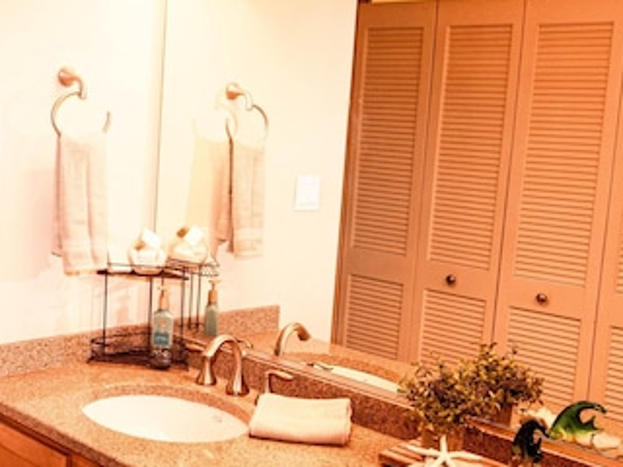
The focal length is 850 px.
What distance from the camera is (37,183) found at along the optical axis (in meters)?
2.06

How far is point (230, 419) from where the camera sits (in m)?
1.98

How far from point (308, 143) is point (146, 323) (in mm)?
705

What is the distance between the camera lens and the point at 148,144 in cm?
234

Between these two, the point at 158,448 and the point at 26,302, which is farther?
the point at 26,302

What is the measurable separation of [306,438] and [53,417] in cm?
55

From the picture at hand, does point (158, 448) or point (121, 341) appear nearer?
point (158, 448)

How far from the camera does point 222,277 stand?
2316 mm

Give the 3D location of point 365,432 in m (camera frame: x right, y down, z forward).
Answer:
(0.11, 0.43, 1.88)

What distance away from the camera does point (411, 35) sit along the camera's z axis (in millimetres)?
1881

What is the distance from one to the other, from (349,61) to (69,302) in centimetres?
94

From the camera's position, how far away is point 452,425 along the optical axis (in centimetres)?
165

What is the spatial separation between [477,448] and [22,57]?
1355 millimetres

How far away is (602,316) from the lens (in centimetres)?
166

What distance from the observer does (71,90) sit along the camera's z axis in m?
2.11

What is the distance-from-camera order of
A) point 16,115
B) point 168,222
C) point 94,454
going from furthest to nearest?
point 168,222
point 16,115
point 94,454

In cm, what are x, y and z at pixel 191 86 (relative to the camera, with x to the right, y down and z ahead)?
(-33, -40, 230)

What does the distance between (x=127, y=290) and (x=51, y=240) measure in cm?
29

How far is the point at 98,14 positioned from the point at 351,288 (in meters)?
0.96

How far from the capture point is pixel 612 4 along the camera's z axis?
5.29 feet

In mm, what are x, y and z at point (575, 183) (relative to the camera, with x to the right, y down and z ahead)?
(485, -92, 1674)

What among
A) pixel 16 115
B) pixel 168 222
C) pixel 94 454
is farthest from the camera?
pixel 168 222
